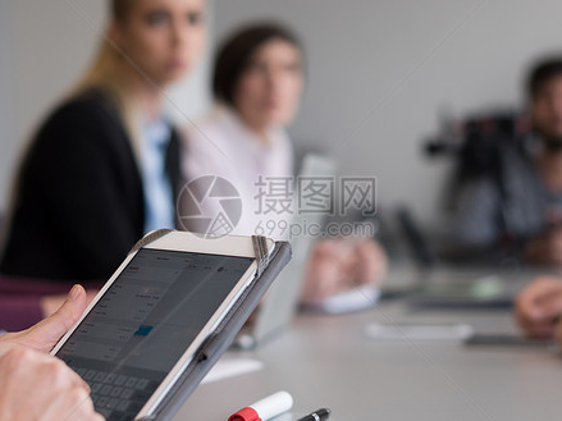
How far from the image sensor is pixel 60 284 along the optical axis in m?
1.54

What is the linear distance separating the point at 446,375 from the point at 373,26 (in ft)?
10.8

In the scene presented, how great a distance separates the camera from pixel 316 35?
4.65 metres

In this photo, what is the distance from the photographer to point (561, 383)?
1.08 meters

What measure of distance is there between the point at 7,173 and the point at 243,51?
140 centimetres

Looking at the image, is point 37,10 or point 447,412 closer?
point 447,412

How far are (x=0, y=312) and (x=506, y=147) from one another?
2189mm

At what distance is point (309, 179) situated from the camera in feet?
3.66

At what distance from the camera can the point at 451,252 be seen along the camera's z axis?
3112 mm

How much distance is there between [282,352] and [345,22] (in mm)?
3466

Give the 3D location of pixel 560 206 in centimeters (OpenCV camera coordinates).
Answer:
(97, -1, 327)

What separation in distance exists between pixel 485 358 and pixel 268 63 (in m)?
1.62

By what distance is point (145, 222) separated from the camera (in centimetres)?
137

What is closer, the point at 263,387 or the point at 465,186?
the point at 263,387

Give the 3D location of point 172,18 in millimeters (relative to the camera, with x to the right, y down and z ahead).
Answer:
(-242, -428, 2096)

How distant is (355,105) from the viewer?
175 inches

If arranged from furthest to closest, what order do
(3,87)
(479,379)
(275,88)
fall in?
(3,87) → (275,88) → (479,379)

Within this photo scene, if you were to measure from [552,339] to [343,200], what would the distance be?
0.50 metres

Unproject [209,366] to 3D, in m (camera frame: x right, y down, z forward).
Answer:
(-0.06, 0.12, 0.73)

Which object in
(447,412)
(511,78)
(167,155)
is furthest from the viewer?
(511,78)

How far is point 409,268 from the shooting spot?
9.97 ft

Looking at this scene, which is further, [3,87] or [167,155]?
[3,87]

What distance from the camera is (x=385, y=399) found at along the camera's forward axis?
966mm
